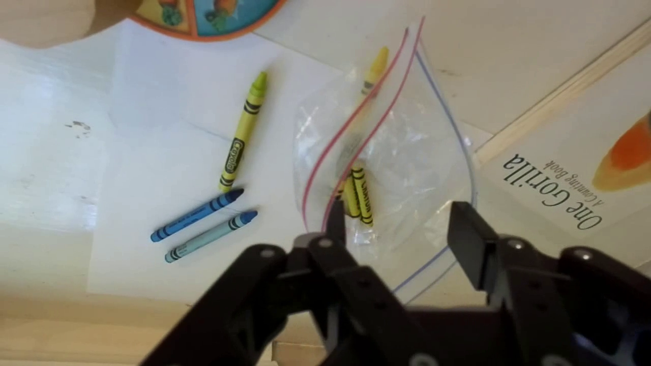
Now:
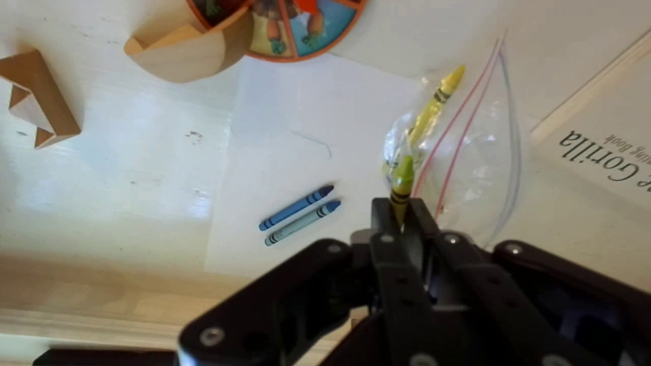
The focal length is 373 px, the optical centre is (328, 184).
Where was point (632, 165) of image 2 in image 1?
[565, 192]
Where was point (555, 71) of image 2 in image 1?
[507, 89]
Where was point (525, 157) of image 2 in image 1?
[467, 177]
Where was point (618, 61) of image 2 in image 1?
[567, 86]
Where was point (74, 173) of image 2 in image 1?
out of view
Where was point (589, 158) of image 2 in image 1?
[528, 183]
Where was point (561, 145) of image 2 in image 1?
[504, 167]
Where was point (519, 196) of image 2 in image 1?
hidden
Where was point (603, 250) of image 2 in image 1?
hidden
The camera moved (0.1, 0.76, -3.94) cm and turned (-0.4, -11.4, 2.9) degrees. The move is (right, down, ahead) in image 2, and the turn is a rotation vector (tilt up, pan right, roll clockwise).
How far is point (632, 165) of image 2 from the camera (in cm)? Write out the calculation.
In image 1: (565, 192)
Lens distortion: small
Without the rotation = (565, 192) rotated by (0.4, 11.4, -2.9) degrees = (686, 174)
Disparity in x = 686 - 632 = 54 px
Pixels from centre = 686 - 328 = 358 px
Depth = (focal length · move right - pixels from centre · move ahead) / disparity = (373 · 0.1 - 358 · (-3.94)) / 54 = (37.3 - (-1410.52)) / 54 = 1447.82 / 54 = 26.8 cm
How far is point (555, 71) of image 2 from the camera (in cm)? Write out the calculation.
In image 1: (507, 89)
Lens distortion: small
Without the rotation = (507, 89) rotated by (0.4, 11.4, -2.9) degrees = (604, 62)
Disparity in x = 604 - 555 = 49 px
Pixels from centre = 604 - 328 = 276 px
Depth = (focal length · move right - pixels from centre · move ahead) / disparity = (373 · 0.1 - 276 · (-3.94)) / 49 = (37.3 - (-1087.44)) / 49 = 1124.74 / 49 = 23.0 cm
